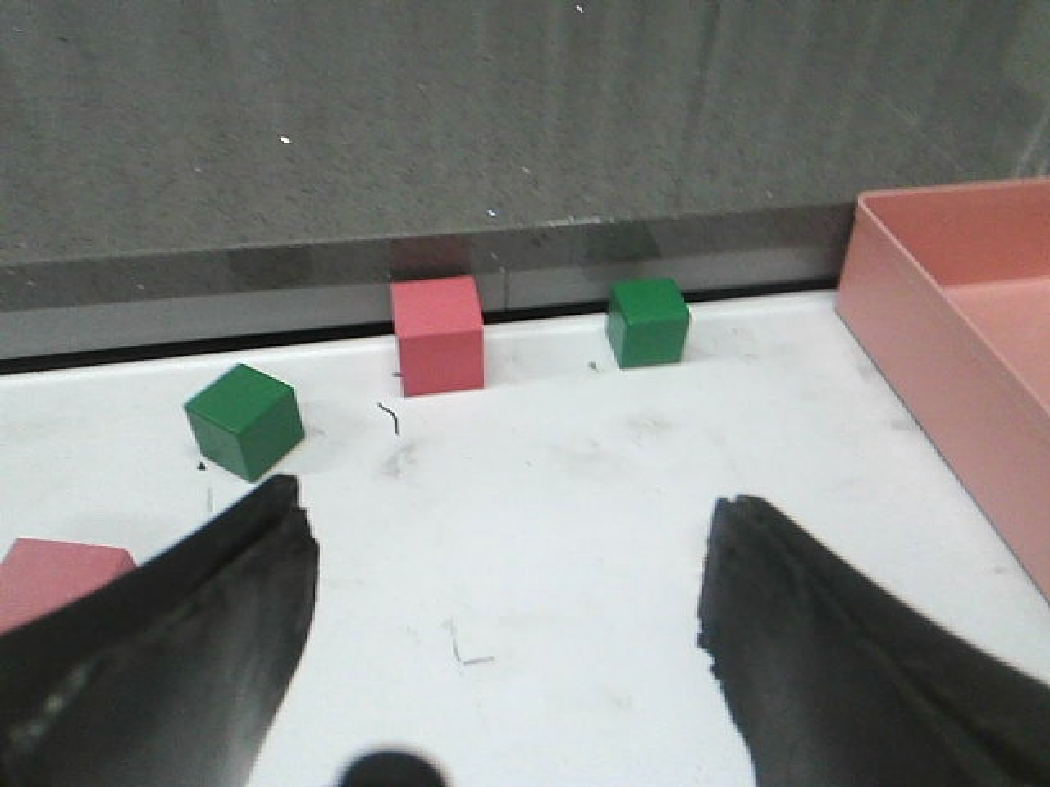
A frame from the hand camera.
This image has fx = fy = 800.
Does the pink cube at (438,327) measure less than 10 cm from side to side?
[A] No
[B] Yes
[B]
